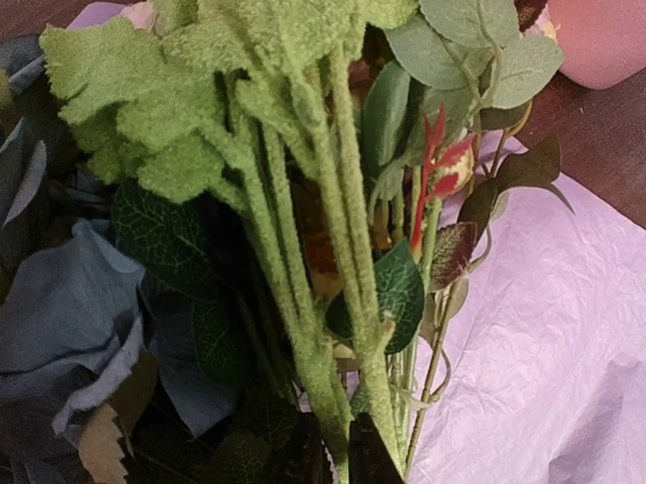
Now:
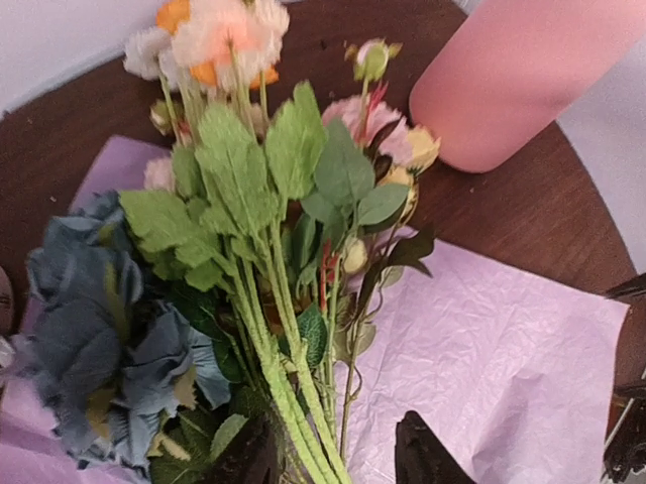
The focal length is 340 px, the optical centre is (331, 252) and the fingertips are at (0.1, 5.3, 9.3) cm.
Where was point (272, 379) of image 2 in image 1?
[317, 385]
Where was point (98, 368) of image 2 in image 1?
out of view
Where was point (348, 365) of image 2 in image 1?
[432, 346]
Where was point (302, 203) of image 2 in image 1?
[390, 40]
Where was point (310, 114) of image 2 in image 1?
out of view
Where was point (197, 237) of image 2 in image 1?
[169, 89]
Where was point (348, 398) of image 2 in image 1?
[427, 399]
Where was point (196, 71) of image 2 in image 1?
out of view
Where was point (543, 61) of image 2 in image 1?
out of view
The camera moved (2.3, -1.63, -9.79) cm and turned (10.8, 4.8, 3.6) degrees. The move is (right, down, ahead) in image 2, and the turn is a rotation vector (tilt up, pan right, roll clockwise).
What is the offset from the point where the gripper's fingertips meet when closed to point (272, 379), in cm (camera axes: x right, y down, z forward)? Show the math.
In image 1: (317, 385)
Lens distortion: small
With the camera's turn undone = (317, 385) rotated by (-10.8, -4.8, -3.6) degrees = (297, 469)
Shift in y = 469 - 379 = 90 px
Pixels from centre = 469 - 252 = 217 px
Depth = (focal length * move down - pixels from centre * move ahead) / shift = (340 * (-1.63) - 217 * (-9.79)) / 90 = (-554.2 - (-2124.43)) / 90 = 1570.23 / 90 = 17.4 cm
Right of the camera ≈ -3.2 cm
Down from the camera ≈ 6.9 cm
Offset = (right, down, depth) - fingertips = (-3.2, 6.9, 17.4) - (0.1, 5.3, 9.3) = (-3.3, 1.6, 8.1) cm
Between the fingers? no
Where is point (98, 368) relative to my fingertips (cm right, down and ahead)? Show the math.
In image 1: out of view, so can't triangulate
Estimated depth ≈ 12.0 cm
Right of the camera ≈ -10.3 cm
Down from the camera ≈ 5.1 cm
Offset = (right, down, depth) - fingertips = (-10.3, 5.1, 12.0) - (0.1, 5.3, 9.3) = (-10.4, -0.2, 2.7) cm
Between the fingers? no
